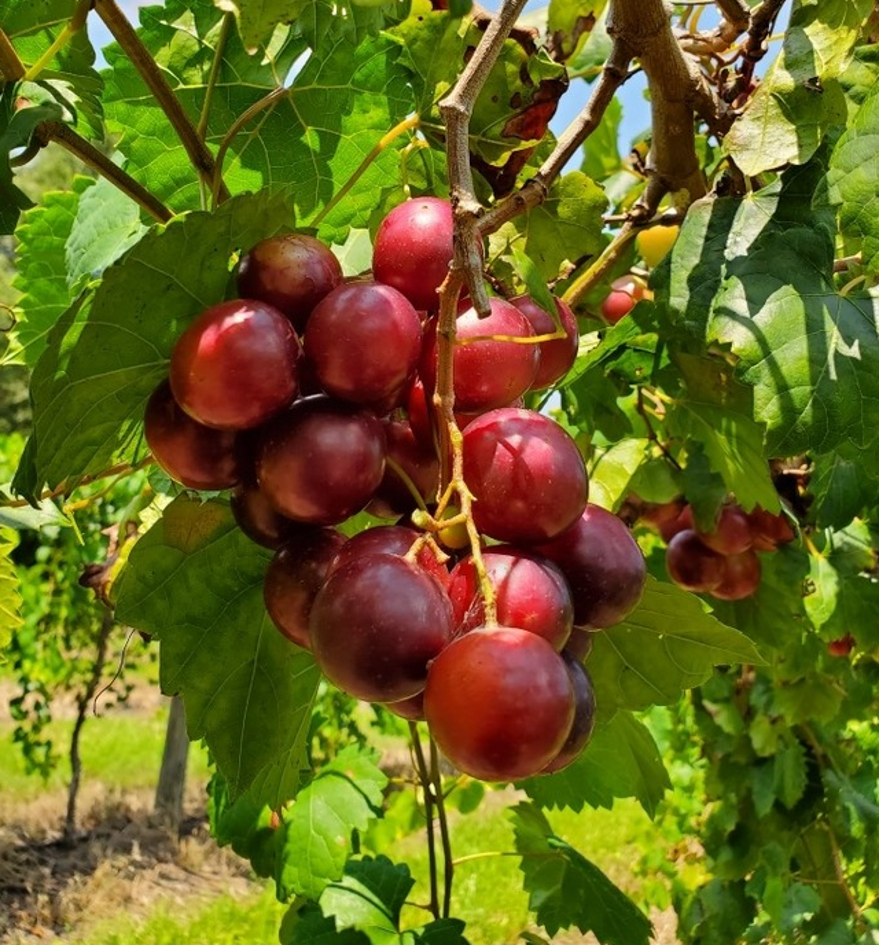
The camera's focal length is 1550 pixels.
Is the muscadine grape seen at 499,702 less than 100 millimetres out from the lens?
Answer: No.
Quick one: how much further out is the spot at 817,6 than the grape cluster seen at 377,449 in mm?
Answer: Something like 56 millimetres.
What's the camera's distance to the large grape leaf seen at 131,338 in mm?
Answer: Somewhere near 297 millimetres.
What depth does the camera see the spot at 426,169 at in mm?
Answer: Looks like 382 millimetres.
